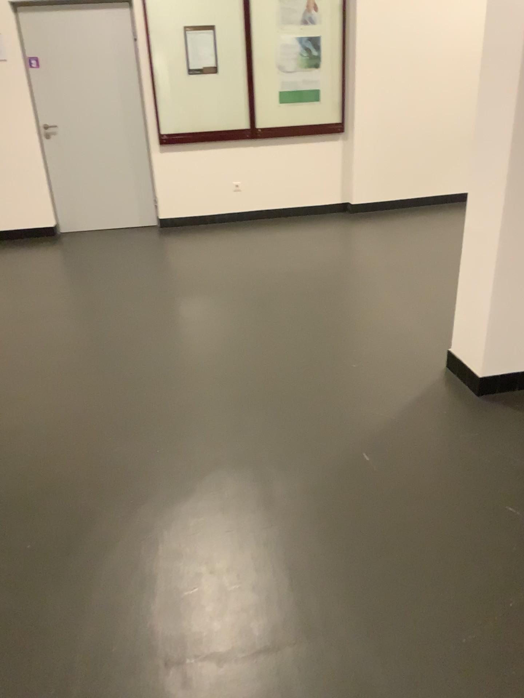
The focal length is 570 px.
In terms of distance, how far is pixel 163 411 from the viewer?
2.63 meters

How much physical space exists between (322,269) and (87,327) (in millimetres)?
1798

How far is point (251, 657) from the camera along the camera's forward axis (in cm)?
150

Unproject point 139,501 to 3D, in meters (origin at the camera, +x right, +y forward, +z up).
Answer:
(-0.44, 2.08, -0.58)

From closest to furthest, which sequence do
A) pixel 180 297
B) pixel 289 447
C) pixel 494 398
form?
pixel 289 447 < pixel 494 398 < pixel 180 297

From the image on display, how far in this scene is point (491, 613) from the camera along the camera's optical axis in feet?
5.21

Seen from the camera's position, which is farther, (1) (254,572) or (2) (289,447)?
(2) (289,447)

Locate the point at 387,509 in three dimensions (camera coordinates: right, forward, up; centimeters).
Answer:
(44, 198, -58)

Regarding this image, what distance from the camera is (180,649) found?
1534 millimetres

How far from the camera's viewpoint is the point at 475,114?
2322 millimetres

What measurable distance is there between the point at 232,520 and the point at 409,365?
137 centimetres

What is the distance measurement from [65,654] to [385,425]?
1473 millimetres

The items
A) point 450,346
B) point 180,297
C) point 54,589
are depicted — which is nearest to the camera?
point 54,589

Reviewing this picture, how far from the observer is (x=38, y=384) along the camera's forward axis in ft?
9.61

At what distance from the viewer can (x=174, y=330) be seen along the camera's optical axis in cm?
349

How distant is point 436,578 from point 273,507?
590 mm

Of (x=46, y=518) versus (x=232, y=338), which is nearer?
(x=46, y=518)

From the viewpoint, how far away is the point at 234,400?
2.69 meters

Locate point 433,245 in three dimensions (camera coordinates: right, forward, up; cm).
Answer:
(146, 486, 81)

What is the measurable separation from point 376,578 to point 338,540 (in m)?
0.19

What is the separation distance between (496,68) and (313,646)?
2118 millimetres

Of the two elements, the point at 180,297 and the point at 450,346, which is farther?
the point at 180,297

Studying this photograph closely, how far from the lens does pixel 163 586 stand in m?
1.73
